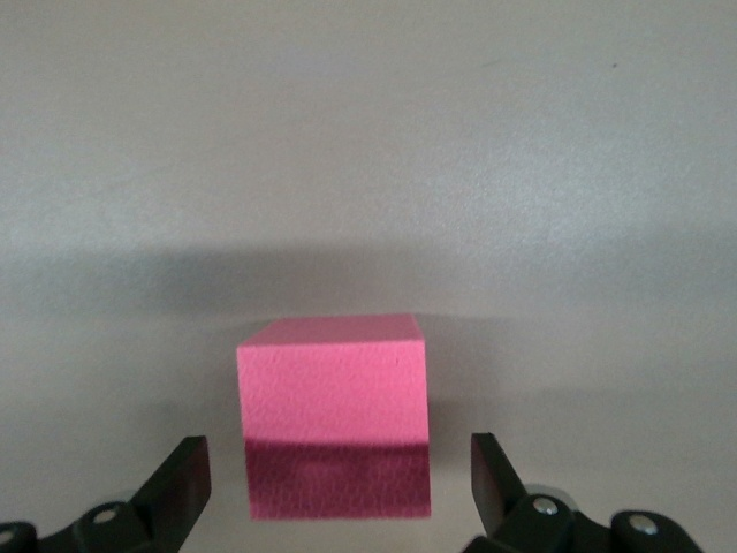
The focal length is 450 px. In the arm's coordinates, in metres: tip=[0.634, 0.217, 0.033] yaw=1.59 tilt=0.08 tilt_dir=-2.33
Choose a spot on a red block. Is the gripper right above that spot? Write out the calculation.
Red block: at (333, 398)
Where the gripper would land: (342, 440)
Gap right in the picture ≈ 0.000 m
Gap up in the picture ≈ 0.024 m
Picture right, in the arm's axes = (cos(yaw), sin(yaw)) = (cos(1.59), sin(1.59)) = (-0.019, 1.000)
Picture up, in the arm's axes = (-sin(yaw), cos(yaw)) = (-1.000, -0.019)
Move = gap right × picture right + gap up × picture up = 0.000 × (-0.019, 1.000) + 0.024 × (-1.000, -0.019) = (-0.024, 0.000) m
Goal = tip + move = (0.634, 0.217) + (-0.024, 0.000) = (0.610, 0.217) m
Length of the move = √((-0.024)² + 0.000²) = 0.024 m
Lined up (within 0.02 m)? 0.024 ≥ 0.02, so no
